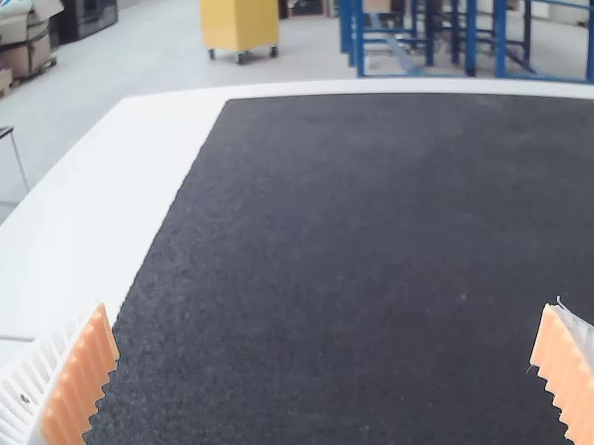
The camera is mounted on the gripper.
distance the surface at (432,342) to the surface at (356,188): 26.0 centimeters.
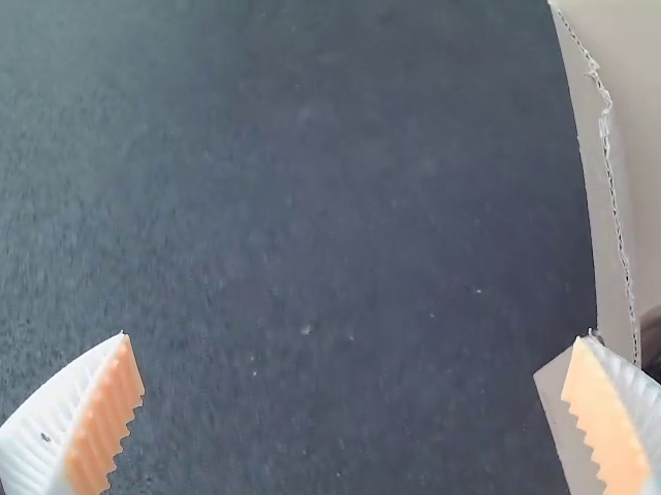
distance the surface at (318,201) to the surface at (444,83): 11.7 centimeters.
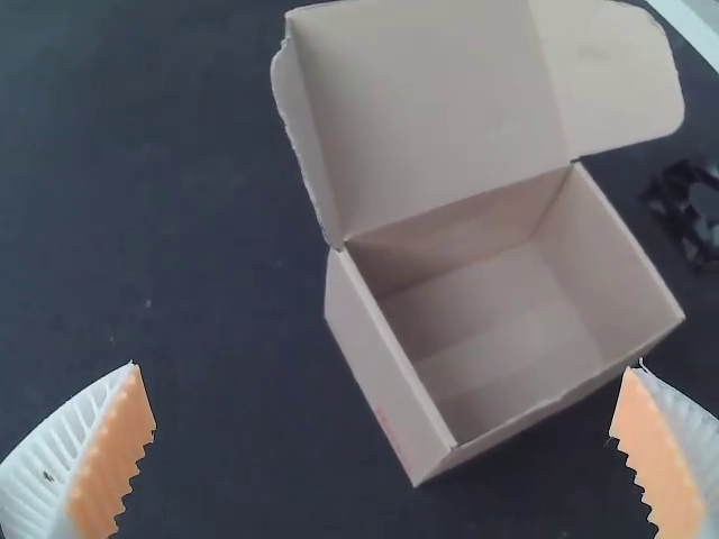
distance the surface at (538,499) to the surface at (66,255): 36.2 centimeters.
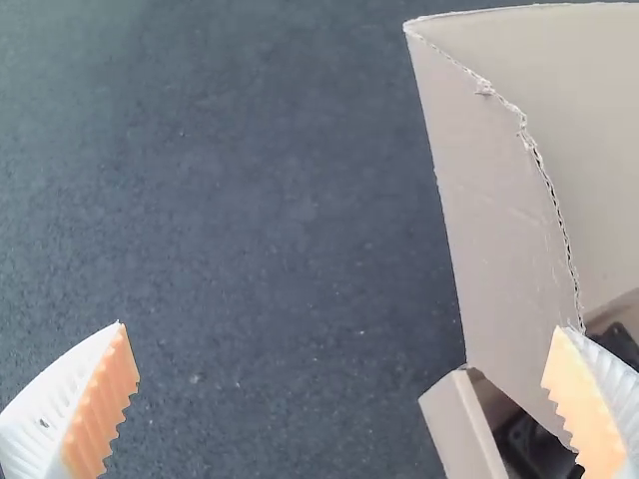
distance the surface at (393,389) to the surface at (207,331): 10.5 centimeters.
